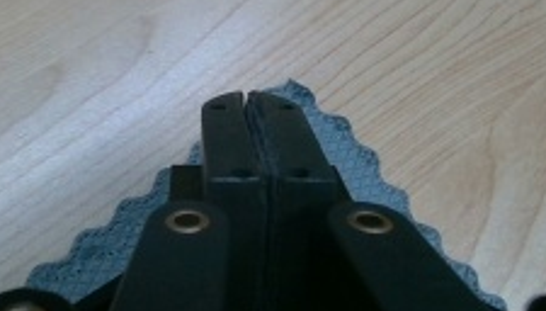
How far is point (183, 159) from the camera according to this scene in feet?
0.490

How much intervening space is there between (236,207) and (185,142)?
73 mm

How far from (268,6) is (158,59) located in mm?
44

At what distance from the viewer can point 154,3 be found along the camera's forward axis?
164 millimetres

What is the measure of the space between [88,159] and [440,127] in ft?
0.367

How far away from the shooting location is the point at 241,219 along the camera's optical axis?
83 mm

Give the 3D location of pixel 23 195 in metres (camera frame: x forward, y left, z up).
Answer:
(0.132, 0.066, -0.011)

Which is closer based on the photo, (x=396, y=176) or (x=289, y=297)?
(x=289, y=297)

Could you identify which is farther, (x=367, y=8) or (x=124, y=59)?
(x=367, y=8)

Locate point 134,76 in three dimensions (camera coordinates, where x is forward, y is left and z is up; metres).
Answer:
(0.153, 0.042, 0.024)

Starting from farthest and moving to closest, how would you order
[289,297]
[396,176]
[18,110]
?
[396,176] > [18,110] > [289,297]

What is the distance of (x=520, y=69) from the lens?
0.200m

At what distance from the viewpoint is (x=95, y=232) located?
0.430 feet

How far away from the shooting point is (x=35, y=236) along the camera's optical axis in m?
0.130

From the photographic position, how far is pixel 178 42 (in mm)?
162

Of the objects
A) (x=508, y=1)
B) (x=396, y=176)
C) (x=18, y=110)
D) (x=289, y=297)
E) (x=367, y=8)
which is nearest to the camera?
(x=289, y=297)

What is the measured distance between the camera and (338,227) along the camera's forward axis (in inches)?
2.97

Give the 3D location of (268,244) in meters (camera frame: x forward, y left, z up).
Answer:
(0.085, 0.001, -0.014)

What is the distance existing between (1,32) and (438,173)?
0.141 meters

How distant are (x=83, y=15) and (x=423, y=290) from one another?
13.1 cm

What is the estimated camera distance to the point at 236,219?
83 mm

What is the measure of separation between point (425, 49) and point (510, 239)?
6.6 centimetres

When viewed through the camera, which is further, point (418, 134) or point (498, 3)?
point (498, 3)
